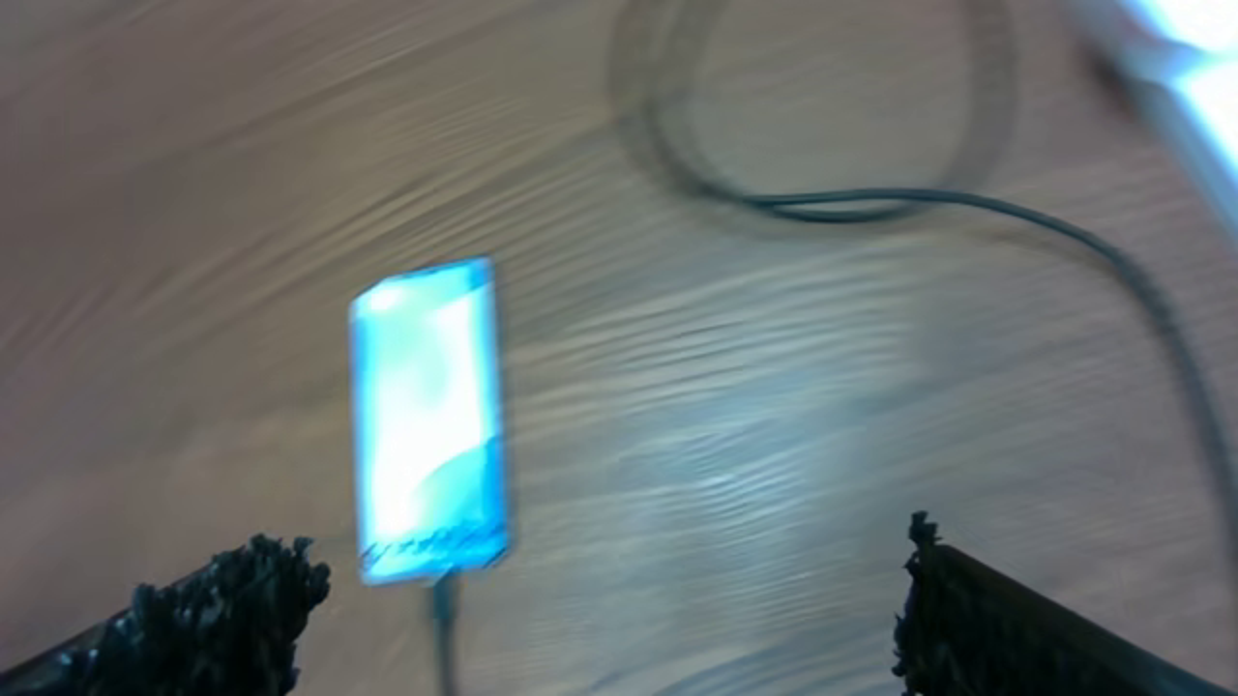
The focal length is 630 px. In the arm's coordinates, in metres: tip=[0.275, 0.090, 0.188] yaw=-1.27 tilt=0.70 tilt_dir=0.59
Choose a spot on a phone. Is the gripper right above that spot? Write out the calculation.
Phone: at (428, 399)
Going straight down, the gripper lands at: (716, 524)
Gap right in the image ~ -0.148 m
Gap up in the image ~ 0.060 m
Image right, in the arm's axes = (cos(yaw), sin(yaw)) = (cos(-1.27), sin(-1.27)) = (0.296, -0.955)
Image up, in the arm's axes = (-sin(yaw), cos(yaw)) = (0.955, 0.296)
Move = gap right * image right + gap up * image up = -0.148 * (0.296, -0.955) + 0.060 * (0.955, 0.296) = (0.013, 0.159) m
Target = tip + move = (0.275, 0.090) + (0.013, 0.159) = (0.288, 0.249) m
Distance to move = sqrt(0.013**2 + 0.159**2) = 0.160 m
Lined up (within 0.02 m)? 0.160 >= 0.02, so no
